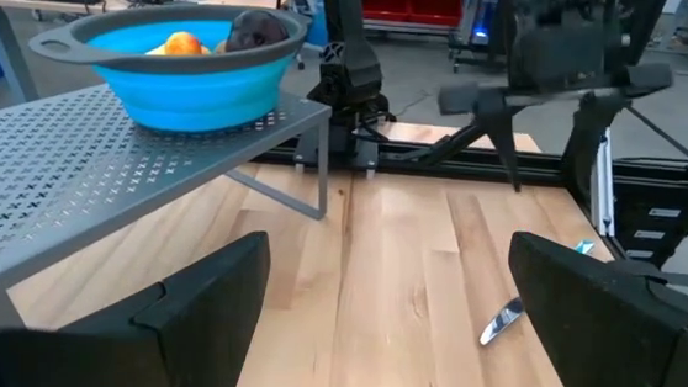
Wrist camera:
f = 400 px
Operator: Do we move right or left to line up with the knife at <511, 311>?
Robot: right
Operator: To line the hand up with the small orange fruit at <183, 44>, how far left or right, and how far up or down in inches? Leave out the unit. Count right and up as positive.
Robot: (-6.4, 2.0)
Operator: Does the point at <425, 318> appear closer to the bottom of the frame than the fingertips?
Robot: yes
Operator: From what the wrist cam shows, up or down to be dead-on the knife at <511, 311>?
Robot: down
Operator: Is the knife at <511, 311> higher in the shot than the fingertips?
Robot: no
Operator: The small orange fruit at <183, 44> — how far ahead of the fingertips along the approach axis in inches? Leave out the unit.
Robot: 10.5
